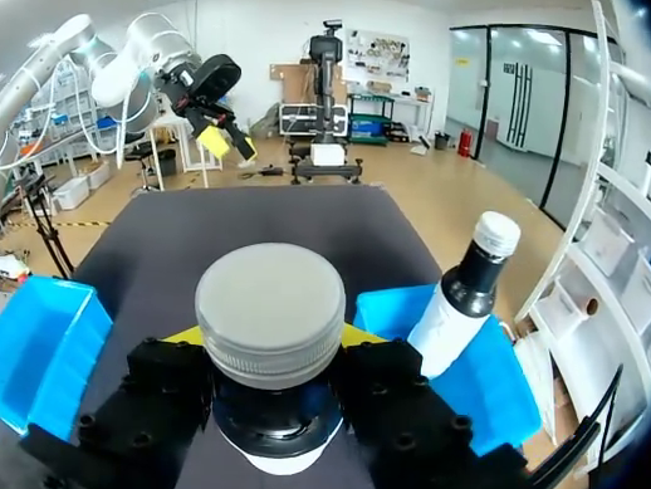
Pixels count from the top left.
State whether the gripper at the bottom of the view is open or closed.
Closed around an object
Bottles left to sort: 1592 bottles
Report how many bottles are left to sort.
There are 1592 bottles left to sort.
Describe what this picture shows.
A gripper holds a dark bottle with a whitish cap above a dark table, with blue bins on either side, another bottle in the right bin, and a robot arm and workshop equipment in the background.
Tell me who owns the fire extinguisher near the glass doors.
The photo can't show who owns the fire extinguisher, so I can't tell.
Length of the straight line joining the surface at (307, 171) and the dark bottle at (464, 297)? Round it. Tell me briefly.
Approximately 2.3m.
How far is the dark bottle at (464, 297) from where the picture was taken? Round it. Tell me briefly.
Close to 0.2m.
